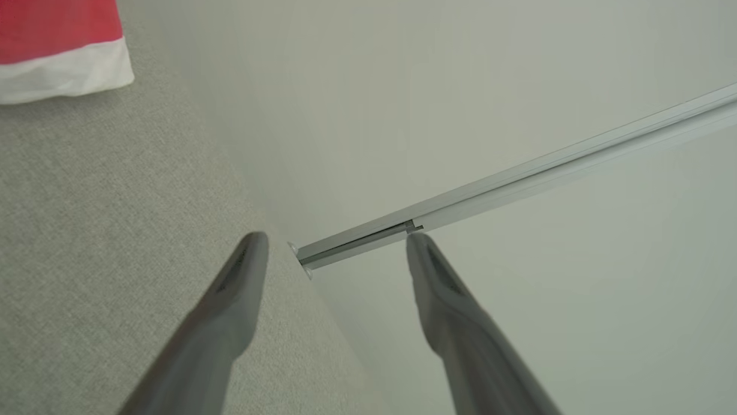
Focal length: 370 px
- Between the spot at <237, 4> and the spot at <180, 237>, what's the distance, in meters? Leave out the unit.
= 0.493
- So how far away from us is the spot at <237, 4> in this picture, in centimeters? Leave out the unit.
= 58.9
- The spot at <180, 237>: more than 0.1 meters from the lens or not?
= Yes.
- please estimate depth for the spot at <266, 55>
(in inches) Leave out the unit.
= 24.4
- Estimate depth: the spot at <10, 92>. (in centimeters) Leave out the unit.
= 15.0
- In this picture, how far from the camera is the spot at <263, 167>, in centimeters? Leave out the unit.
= 70.3
